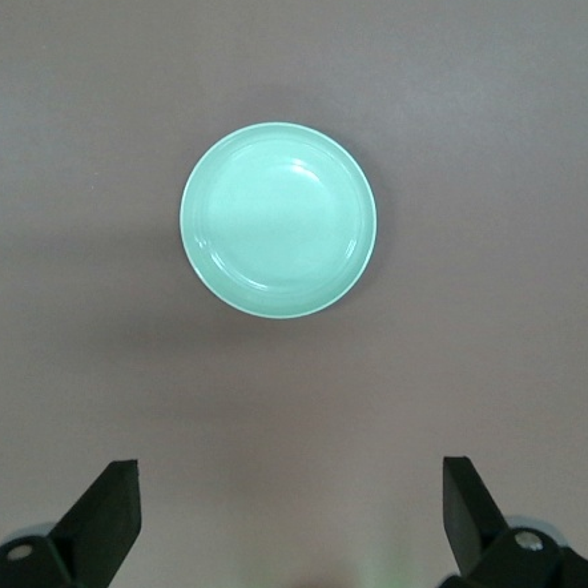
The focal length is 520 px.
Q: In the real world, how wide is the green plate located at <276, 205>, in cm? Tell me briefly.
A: To fit around the green plate located at <276, 205>, the fingers should spread 19.7 centimetres.
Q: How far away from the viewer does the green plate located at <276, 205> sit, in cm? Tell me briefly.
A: The green plate located at <276, 205> lies at roughly 53.5 centimetres from the camera.
